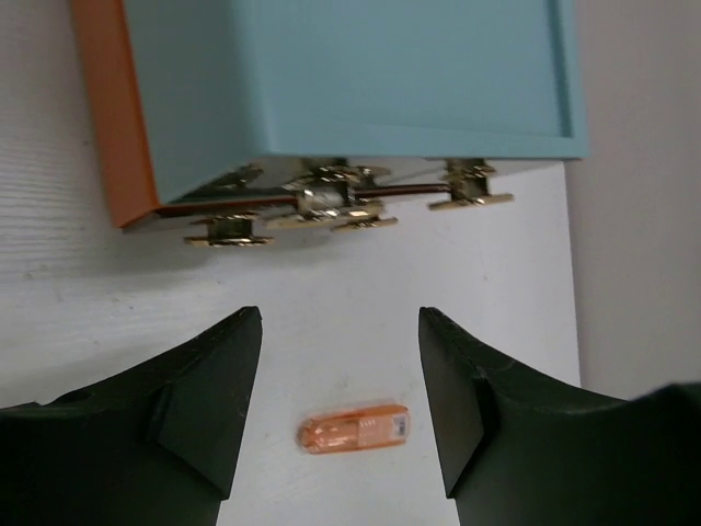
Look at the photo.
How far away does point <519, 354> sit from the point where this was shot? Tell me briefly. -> 41.5 cm or so.
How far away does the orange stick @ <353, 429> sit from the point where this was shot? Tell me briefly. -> 26.9 cm or so.
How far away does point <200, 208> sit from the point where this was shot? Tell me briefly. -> 15.0 cm or so.
